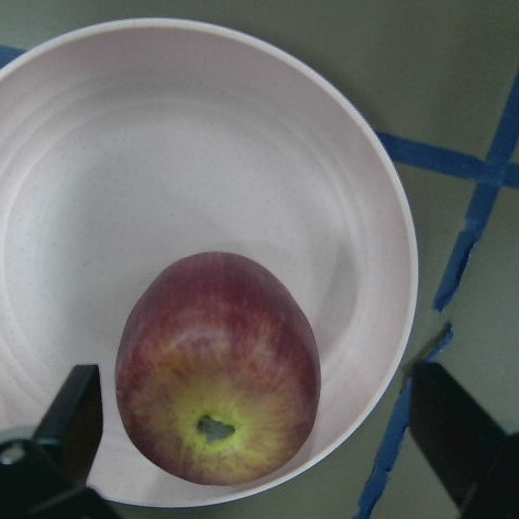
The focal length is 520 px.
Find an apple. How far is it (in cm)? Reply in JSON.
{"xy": [219, 364], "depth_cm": 15.8}
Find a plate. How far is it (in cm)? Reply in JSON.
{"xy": [137, 144], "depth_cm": 20.8}
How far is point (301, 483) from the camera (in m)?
0.253
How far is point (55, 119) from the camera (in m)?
0.201
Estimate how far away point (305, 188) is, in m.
0.206
